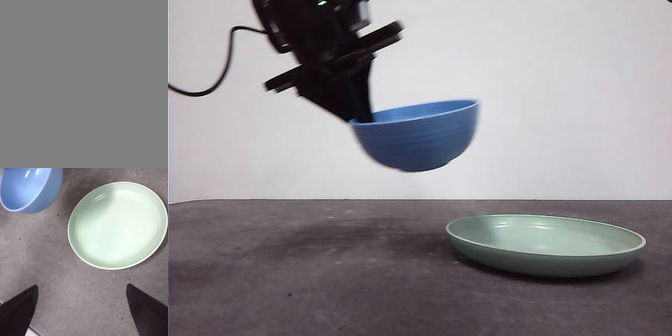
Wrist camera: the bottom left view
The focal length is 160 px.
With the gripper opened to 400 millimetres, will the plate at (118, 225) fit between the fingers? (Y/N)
Y
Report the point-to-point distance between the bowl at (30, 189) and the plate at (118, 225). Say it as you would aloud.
two hundred millimetres
